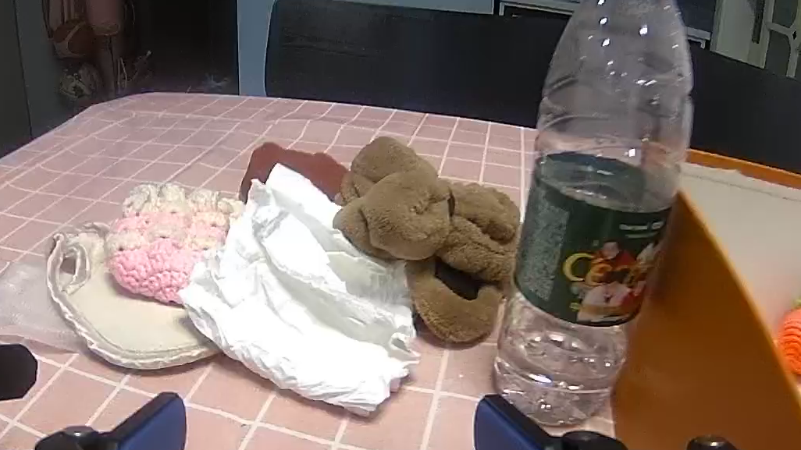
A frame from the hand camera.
The brown plush toy at (456, 235) is the target; the vertical direction the white cloth at (312, 313) needs to travel in the image is up.
The side of the image the white cloth at (312, 313) must move toward to reach the brown plush toy at (456, 235) is the right.
